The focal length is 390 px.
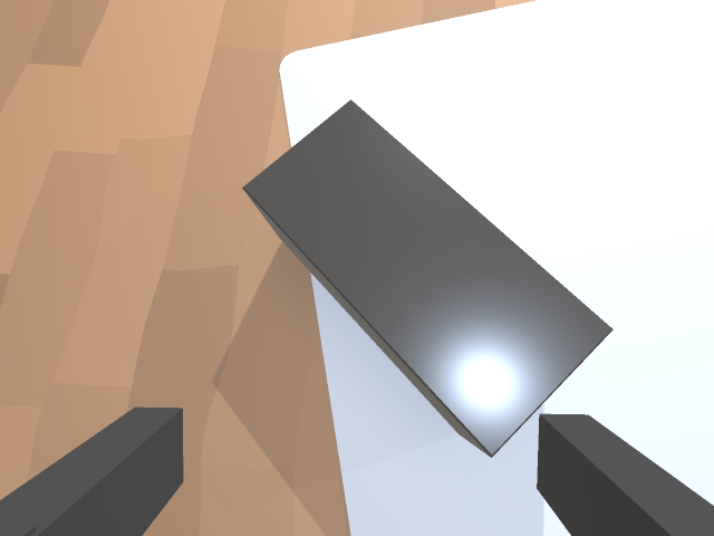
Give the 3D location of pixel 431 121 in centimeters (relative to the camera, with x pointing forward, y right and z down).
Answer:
(26.0, 5.0, -9.8)

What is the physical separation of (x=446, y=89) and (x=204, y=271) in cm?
20.2

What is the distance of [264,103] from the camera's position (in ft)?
0.905

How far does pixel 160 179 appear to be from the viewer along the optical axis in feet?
0.867

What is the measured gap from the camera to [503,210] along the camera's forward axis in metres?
0.238

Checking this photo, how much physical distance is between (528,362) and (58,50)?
1.302 feet

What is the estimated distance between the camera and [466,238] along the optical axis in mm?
162

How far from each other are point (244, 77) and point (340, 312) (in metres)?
0.189

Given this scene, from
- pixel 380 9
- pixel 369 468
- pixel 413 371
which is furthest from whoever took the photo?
pixel 380 9

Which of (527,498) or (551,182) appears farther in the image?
(551,182)

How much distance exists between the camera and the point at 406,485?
0.200m

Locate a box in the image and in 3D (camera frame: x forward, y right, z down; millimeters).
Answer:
[426,276], at (159, 29, 3)

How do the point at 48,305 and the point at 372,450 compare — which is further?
the point at 48,305

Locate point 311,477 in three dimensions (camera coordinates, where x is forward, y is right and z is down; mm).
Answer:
(205, -24, 111)

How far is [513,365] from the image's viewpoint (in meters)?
0.146

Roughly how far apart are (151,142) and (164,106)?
3.0 centimetres

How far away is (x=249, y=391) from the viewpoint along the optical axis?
220 millimetres

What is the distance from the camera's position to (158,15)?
1.009 ft
